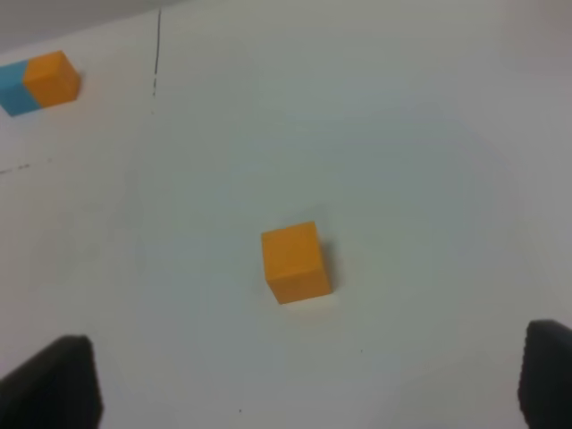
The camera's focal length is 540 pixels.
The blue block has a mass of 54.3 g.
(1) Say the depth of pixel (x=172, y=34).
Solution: 0.556 meters.
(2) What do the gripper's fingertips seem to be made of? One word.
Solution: Rubber
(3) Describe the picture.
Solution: Two orange blocks and a blue block sit on a pale surface with thin dark lines, with dark gripper fingers at the lower corners.
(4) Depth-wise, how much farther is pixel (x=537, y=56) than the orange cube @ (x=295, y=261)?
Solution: 0.115 meters.
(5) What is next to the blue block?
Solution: An orange block
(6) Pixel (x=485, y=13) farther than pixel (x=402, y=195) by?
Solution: 0.104 meters.
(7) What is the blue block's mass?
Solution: The blue block's mass is 54.3 g.
